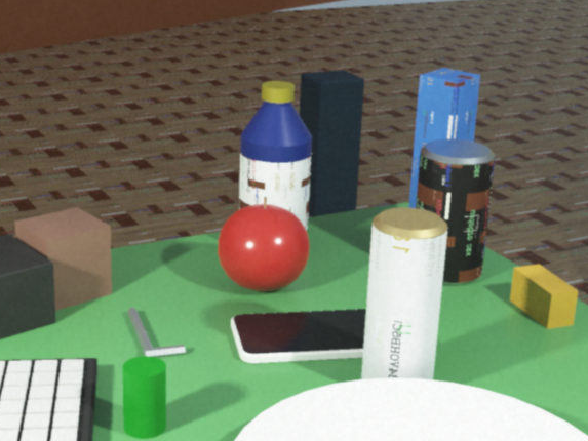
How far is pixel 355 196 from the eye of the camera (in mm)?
2963

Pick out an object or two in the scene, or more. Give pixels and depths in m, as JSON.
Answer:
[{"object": "bottle", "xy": [276, 154], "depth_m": 1.009}, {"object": "can", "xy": [403, 294], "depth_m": 0.777}, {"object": "block", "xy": [544, 295], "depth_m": 0.931}]

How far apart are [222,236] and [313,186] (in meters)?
1.948

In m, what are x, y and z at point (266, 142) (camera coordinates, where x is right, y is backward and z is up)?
(-0.025, -1.008, 0.072)

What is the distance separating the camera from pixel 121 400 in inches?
31.25

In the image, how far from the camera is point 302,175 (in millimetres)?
1029

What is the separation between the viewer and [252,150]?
3.332 feet

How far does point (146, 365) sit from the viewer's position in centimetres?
74.5

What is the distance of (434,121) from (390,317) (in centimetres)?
30.6

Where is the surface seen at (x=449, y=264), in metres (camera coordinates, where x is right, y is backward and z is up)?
(0.140, -0.994, -0.039)

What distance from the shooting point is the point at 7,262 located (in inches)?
34.62

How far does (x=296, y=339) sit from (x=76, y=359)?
174 mm

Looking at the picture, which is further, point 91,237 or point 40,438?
point 91,237

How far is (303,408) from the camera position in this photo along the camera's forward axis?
0.756 meters

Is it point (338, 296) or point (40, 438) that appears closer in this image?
point (40, 438)

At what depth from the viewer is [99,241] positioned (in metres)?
0.933

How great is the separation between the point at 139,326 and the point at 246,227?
12.9cm
